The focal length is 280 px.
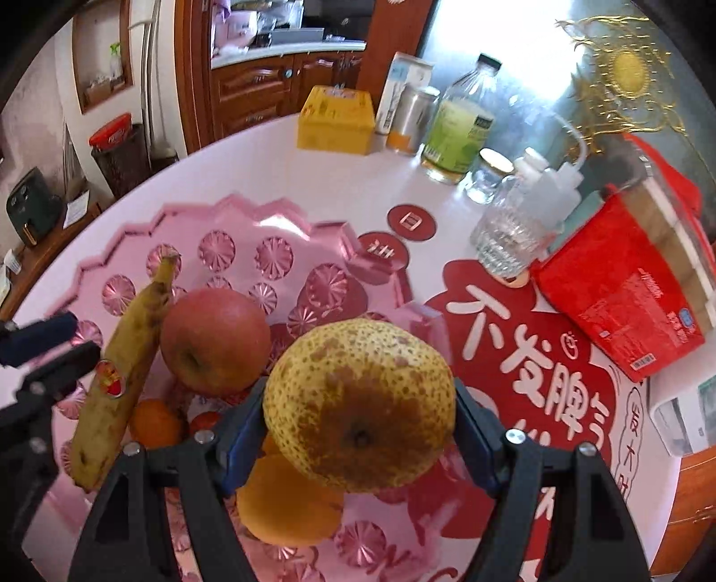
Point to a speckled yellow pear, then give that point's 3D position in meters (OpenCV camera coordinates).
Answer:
(358, 402), at (0.000, 0.026, 0.073)

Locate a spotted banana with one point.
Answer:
(125, 357)

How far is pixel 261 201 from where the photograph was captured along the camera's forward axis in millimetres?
260

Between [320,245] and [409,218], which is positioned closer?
[320,245]

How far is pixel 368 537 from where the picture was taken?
136mm

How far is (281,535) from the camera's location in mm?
88

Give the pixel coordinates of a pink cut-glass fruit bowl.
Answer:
(134, 233)

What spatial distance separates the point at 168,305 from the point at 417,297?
19.3cm

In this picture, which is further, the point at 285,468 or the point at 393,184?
the point at 393,184

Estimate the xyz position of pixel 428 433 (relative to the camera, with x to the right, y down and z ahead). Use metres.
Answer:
(0.021, 0.038, 0.076)

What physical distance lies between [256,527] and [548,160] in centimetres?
50.1

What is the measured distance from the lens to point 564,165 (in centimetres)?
22.8

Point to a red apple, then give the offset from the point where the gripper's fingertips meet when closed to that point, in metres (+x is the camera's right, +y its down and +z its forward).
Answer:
[214,340], offset (-0.075, -0.020, -0.004)

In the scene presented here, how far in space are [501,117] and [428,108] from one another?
12.0cm

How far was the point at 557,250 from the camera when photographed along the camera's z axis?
0.239m

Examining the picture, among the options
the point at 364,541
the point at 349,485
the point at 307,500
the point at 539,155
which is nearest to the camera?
the point at 349,485

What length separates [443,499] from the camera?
156mm

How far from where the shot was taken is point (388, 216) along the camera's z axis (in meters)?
0.280

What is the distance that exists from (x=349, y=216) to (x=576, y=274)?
254 millimetres

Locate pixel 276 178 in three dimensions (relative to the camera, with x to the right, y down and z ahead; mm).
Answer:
(-96, -150, 282)

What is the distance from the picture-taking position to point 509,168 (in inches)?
11.45
